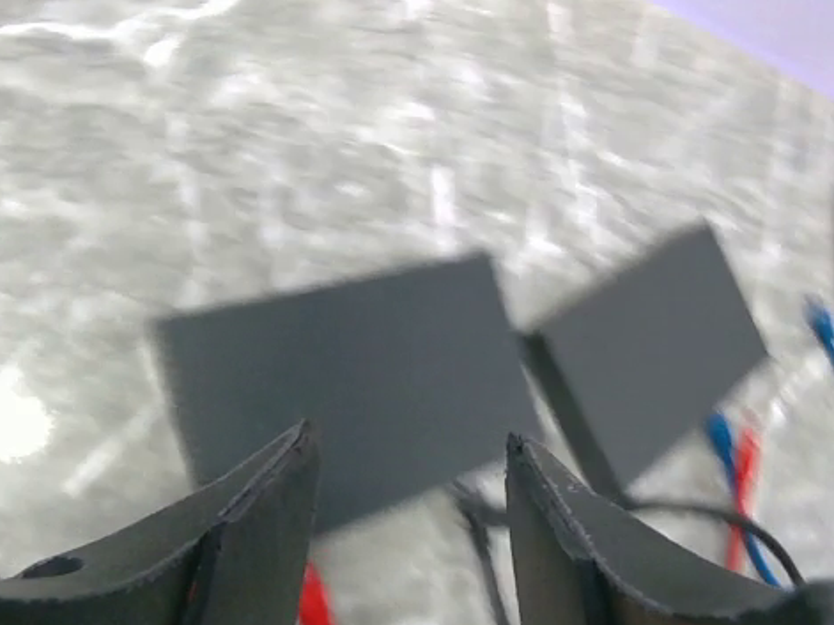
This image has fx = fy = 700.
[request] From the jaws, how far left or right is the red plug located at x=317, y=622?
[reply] Left 4.2 centimeters
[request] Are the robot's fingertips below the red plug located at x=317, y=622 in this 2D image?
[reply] No
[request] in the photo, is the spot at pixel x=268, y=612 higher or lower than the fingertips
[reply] Lower
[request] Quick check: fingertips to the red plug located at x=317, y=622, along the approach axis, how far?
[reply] About 1.3 centimeters
